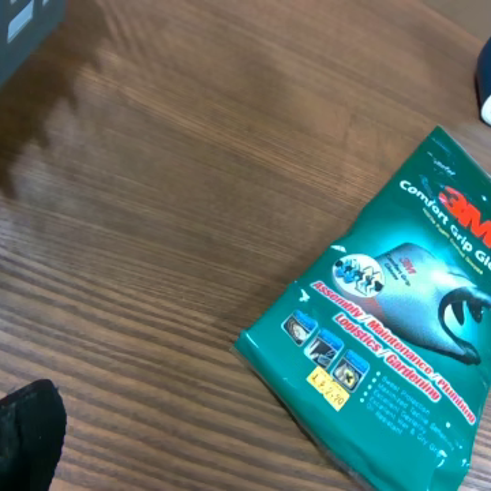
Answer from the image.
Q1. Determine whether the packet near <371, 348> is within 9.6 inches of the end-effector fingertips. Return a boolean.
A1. True

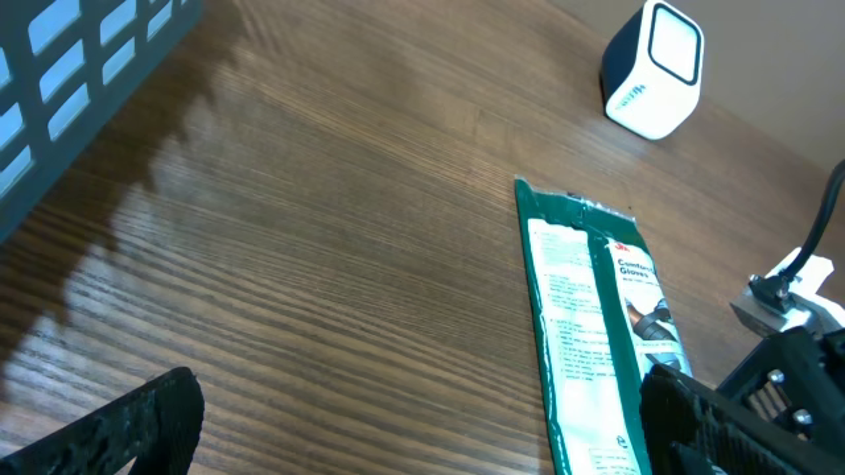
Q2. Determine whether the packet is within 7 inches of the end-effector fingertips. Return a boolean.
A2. False

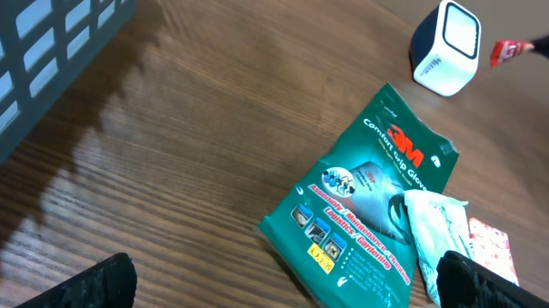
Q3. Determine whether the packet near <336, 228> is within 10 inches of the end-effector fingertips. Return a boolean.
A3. True

